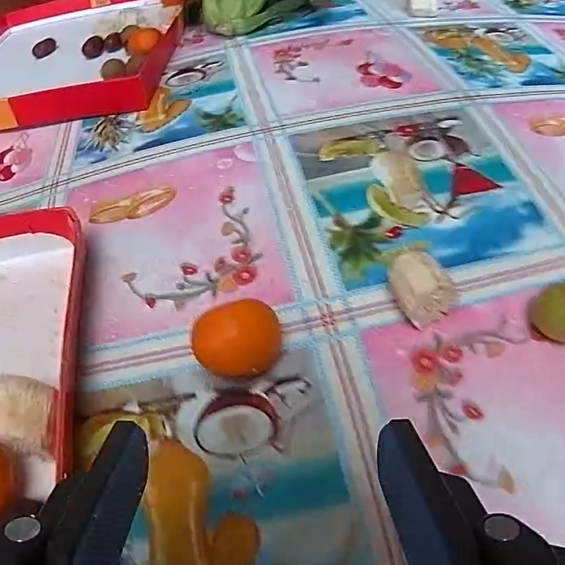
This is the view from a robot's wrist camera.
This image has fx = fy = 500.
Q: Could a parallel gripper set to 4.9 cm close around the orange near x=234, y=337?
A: Yes
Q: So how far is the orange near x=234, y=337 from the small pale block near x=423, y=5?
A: About 39.5 cm
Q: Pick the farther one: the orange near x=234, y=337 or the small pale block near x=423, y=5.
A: The small pale block
